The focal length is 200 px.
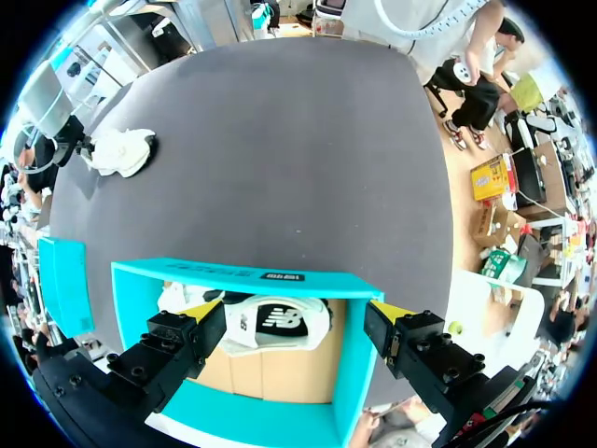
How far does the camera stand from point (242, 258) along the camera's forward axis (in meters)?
0.330

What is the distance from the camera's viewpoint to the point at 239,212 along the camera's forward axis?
336 millimetres

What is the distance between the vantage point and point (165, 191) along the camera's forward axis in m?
0.346

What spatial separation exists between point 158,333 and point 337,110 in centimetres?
43.1

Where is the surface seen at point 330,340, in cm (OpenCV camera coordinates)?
(6.0, 19.9, 30.9)

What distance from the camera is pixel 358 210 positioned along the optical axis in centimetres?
33.0

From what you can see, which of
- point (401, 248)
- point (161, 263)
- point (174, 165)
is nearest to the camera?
point (161, 263)

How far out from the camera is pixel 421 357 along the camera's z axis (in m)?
0.048

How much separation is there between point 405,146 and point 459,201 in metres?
1.188

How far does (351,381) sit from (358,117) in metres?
0.472

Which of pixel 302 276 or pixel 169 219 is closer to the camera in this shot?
pixel 302 276

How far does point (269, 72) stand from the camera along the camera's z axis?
364 millimetres

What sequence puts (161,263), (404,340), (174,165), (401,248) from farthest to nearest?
(174,165) → (401,248) → (161,263) → (404,340)

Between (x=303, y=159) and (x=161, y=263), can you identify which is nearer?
(x=161, y=263)

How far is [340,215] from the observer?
1.083 feet

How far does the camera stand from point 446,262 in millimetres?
315

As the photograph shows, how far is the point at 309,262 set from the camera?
0.325 m

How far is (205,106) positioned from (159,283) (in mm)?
401

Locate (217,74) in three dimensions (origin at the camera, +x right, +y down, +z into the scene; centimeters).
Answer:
(-20.8, -40.7, 37.1)

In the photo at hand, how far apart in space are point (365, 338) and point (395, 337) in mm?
164

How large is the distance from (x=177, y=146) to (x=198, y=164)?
8.8 cm

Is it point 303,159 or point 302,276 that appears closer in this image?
point 302,276

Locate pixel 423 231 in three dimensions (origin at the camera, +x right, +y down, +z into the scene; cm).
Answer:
(24.4, 0.5, 32.3)
